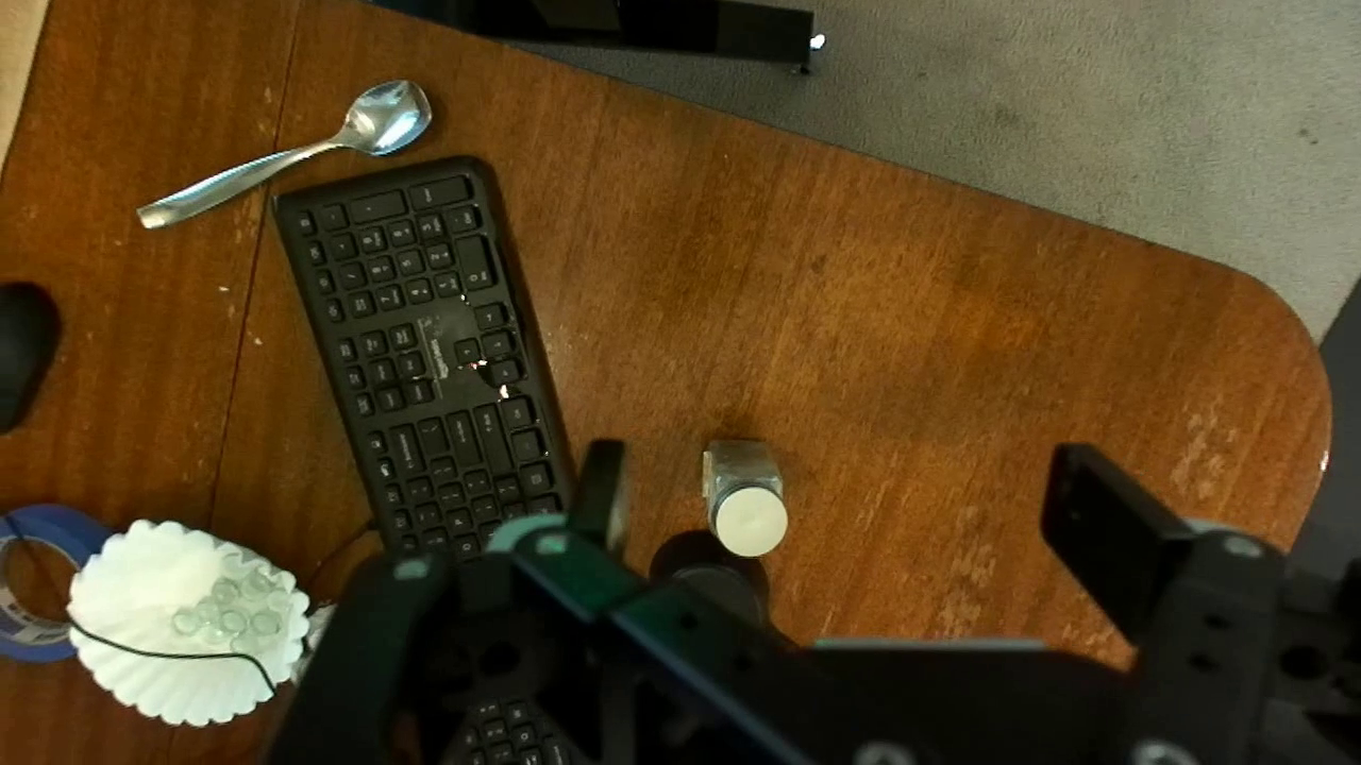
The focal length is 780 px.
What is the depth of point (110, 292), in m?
0.52
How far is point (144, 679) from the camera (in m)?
0.52
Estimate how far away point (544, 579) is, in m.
0.11
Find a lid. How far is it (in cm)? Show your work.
Position in the image: (750, 522)
Edge pixels: (713, 521), (787, 521)
Span in the image = 787 - 713 = 74 px
Real span ~ 4.3 cm
Distance = focal length * real span / span in the image = 780 * 4.3 / 74 = 45.3 cm
